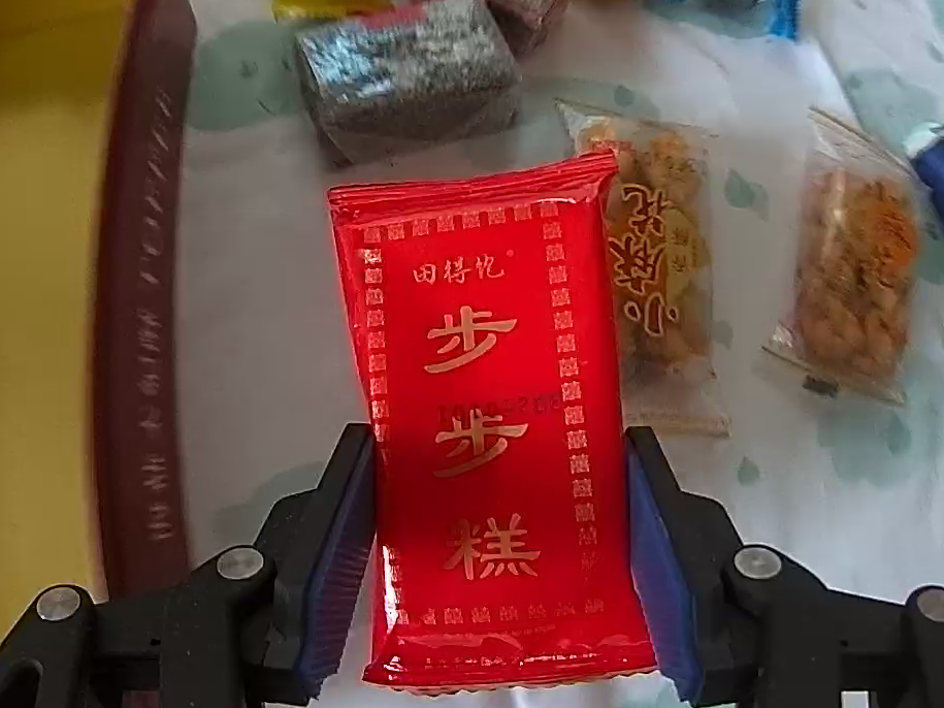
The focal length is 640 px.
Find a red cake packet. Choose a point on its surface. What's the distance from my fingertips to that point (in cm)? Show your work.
Where the fingertips would meet: pixel (499, 446), depth ~ 13.1 cm
Red cake packet: pixel (493, 406), depth ~ 10.1 cm
Forward = object depth - fingertip depth = 10.1 - 13.1 = -3.0 cm
Right of the fingertips ~ -0.1 cm
Down from the fingertips ~ -1.5 cm
Distance = sqrt(forward**2 + right**2 + down**2) = sqrt((-3.0)**2 + (-0.1)**2 + (-1.5)**2) = 3.4 cm
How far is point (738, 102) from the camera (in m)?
0.211
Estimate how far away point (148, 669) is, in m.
0.061
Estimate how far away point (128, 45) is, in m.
0.129
